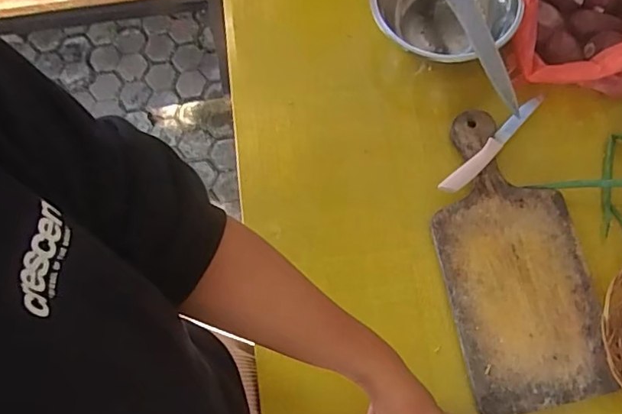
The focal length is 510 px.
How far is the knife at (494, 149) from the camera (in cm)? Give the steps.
Opposite edges: (445, 191), (541, 100)
Real size across the line of sight ≈ 16.5 cm
Size in pixels = √((541 - 445)² + (191 - 100)²) = 132 px
Depth = focal length · real size / size in pixels = 510 · 16.5 / 132 = 63.8 cm
